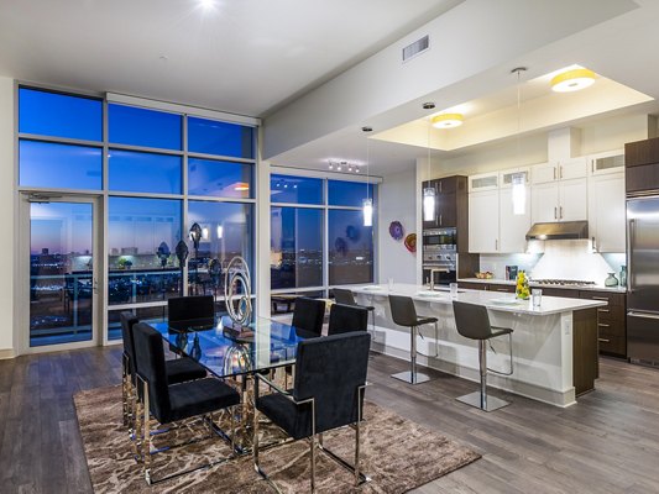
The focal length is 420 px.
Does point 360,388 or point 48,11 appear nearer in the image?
point 360,388

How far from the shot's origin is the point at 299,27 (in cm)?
427

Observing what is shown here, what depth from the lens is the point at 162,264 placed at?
6583 mm

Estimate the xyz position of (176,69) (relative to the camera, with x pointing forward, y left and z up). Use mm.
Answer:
(5246, 1912, 2211)

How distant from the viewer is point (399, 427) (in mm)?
3352

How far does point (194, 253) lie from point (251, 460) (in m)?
4.51

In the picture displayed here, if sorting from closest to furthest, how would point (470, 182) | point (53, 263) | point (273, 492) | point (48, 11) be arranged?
point (273, 492), point (48, 11), point (53, 263), point (470, 182)

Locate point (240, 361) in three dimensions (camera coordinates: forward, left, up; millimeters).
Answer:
(2838, 600, -768)

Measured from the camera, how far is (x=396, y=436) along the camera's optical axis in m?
3.20

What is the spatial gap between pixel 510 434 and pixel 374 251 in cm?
667

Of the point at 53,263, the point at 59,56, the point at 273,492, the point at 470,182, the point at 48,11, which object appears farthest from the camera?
the point at 470,182

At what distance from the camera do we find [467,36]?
3.78m

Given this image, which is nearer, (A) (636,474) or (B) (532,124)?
(A) (636,474)

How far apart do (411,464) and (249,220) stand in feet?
17.6

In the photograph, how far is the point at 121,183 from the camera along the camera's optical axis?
6.28 m

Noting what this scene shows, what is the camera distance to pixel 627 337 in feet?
17.0

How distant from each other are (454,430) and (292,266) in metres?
5.64

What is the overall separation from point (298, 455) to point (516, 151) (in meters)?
5.99

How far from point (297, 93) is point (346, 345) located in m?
4.67

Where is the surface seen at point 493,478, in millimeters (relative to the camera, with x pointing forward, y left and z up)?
(2627, -1012, -1428)

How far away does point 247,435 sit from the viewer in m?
3.20

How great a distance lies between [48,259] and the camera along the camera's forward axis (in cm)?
587

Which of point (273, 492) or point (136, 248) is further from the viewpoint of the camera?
point (136, 248)
